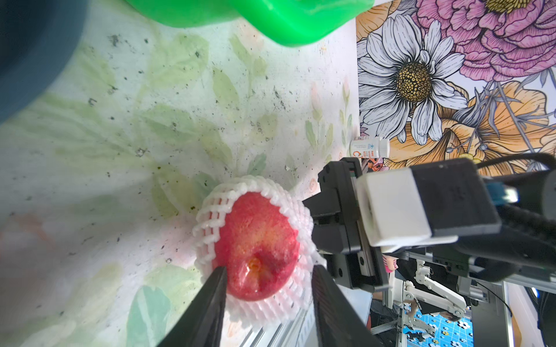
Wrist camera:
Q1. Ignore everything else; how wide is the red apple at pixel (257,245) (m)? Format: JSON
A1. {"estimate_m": 0.044}

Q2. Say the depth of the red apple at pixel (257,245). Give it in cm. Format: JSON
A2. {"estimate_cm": 10.5}

